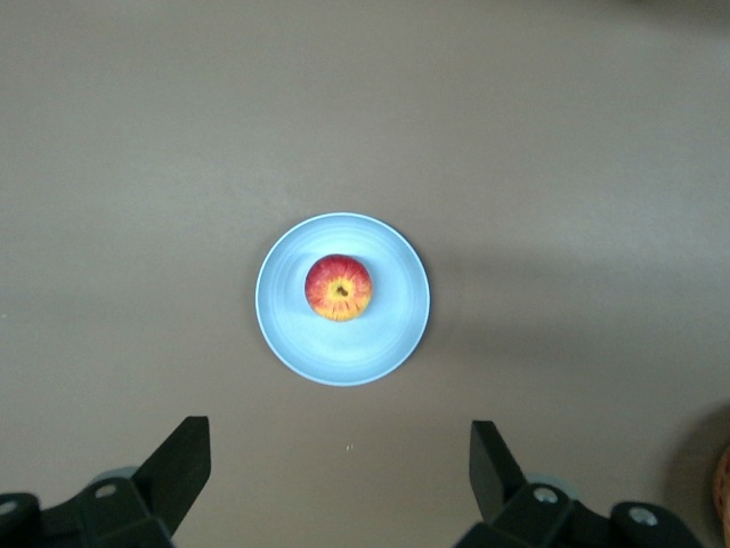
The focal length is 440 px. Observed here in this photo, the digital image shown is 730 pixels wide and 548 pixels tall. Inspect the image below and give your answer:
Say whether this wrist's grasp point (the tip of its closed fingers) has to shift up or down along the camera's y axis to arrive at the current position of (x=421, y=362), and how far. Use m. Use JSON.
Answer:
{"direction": "down", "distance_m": 0.040}

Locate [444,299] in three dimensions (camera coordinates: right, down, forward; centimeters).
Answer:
(9.1, 2.5, 53.2)

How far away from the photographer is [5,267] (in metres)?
0.539

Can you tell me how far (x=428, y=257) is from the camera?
0.528 meters

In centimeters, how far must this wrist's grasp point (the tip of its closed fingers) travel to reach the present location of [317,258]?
37.6

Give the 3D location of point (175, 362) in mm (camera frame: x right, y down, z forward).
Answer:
(-240, 104, 547)

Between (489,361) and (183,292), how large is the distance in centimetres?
38.4

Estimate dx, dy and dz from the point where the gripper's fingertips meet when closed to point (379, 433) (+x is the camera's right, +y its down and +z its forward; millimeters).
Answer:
(24, 130, 386)

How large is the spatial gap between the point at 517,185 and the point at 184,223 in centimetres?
39.9

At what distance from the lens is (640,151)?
512 mm

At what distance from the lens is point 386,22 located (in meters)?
0.503

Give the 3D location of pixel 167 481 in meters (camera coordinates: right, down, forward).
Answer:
(-0.054, 0.054, 0.118)

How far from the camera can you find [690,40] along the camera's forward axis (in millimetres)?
499

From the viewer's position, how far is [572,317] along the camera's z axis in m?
0.532

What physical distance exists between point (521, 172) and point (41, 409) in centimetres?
66.2

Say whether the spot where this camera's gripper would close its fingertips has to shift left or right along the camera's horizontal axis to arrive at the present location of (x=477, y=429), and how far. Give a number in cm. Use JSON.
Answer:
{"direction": "right", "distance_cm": 4.5}

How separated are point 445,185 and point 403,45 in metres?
0.167

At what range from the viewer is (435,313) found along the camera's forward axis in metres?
0.534

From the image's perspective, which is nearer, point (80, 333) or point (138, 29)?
point (138, 29)

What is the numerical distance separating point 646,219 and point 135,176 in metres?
0.610

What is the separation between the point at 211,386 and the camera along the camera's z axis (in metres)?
0.549

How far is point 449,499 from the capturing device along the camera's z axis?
1.827 feet

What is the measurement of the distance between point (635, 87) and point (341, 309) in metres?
0.423

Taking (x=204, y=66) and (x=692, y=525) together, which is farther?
(x=692, y=525)
